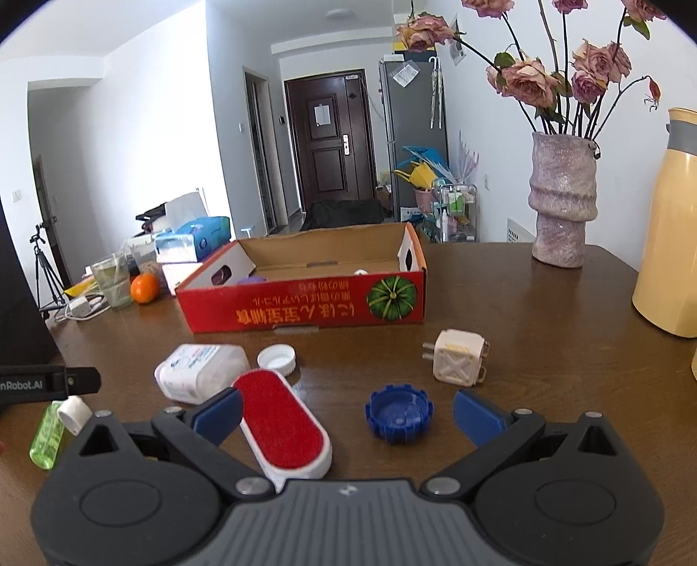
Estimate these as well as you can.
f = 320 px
### Which is nearer to us in this shot, the surface at x=345, y=74 or the blue cap at pixel x=399, y=412?
the blue cap at pixel x=399, y=412

### In this picture, how far from the camera is the white lid at pixel x=277, y=359?
approx. 33.3 cm

### the depth at the red lint brush at pixel x=281, y=429?
approx. 23.1 cm

